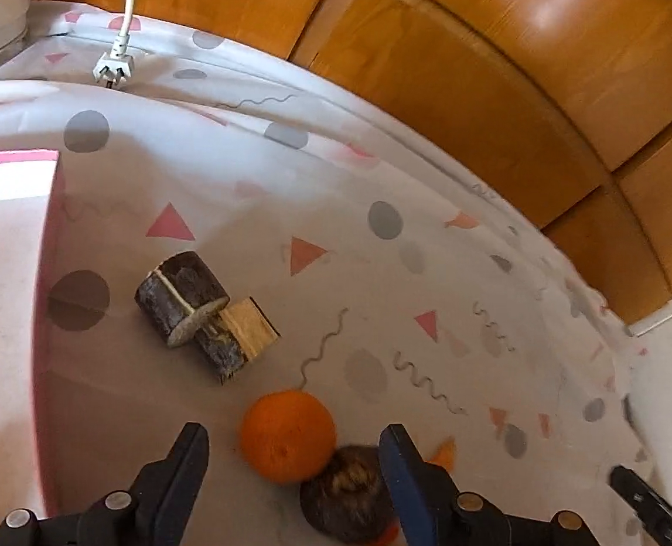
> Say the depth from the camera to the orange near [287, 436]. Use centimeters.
12.6 centimeters
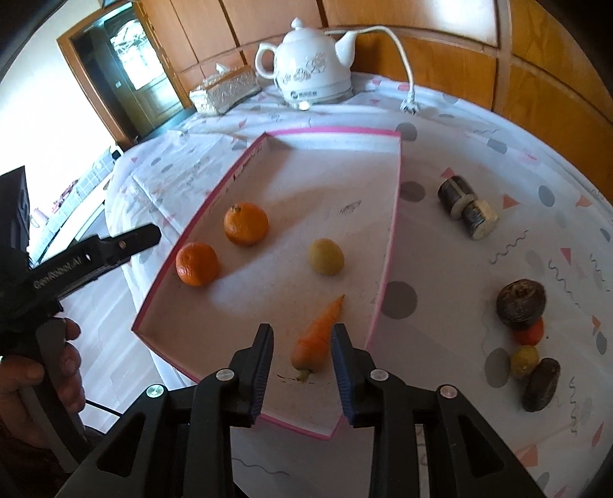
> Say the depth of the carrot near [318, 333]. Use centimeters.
15.1 centimeters
